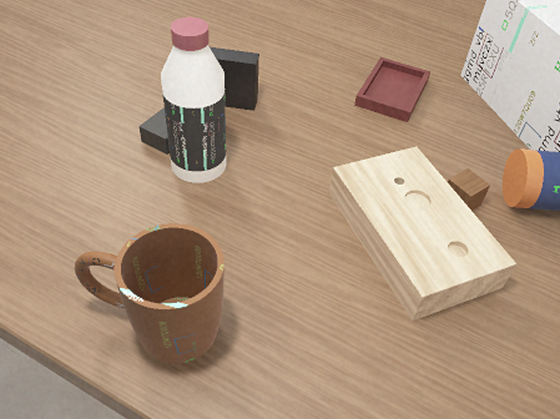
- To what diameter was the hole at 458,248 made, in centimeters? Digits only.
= 1.7
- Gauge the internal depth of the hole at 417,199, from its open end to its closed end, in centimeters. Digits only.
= 0.4
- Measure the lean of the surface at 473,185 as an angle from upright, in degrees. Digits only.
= 89
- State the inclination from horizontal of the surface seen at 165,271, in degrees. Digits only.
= 85
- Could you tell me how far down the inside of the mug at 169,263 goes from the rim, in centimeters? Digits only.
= 7.8
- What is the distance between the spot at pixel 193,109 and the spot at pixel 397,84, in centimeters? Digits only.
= 29.1
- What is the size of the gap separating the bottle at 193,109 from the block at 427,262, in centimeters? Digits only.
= 10.5
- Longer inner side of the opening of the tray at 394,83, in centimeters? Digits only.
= 8.0
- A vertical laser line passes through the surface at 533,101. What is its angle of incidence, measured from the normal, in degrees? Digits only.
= 90
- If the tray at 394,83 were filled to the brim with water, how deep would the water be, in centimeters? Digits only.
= 0.8
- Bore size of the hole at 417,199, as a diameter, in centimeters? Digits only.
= 2.4
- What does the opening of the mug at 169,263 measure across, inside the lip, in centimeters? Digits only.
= 6.3
